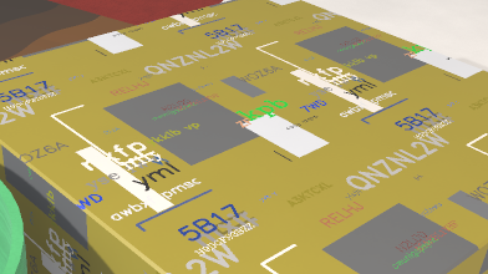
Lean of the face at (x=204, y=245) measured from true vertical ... 90 deg
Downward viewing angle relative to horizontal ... 29 deg
